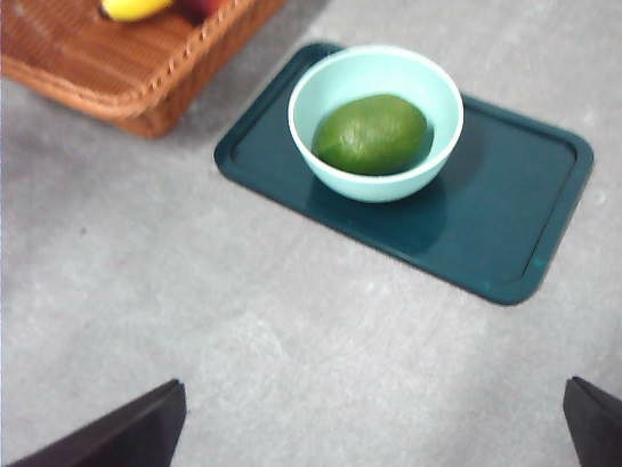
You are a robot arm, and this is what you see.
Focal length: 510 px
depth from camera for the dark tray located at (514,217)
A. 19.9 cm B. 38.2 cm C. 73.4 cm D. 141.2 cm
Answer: B.
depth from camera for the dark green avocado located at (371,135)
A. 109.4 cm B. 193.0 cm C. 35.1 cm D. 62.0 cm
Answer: C.
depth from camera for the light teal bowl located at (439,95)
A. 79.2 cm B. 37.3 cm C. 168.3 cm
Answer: B.
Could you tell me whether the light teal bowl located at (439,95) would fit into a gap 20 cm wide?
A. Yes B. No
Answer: A.
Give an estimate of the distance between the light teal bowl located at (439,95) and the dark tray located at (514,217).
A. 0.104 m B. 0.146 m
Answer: A.
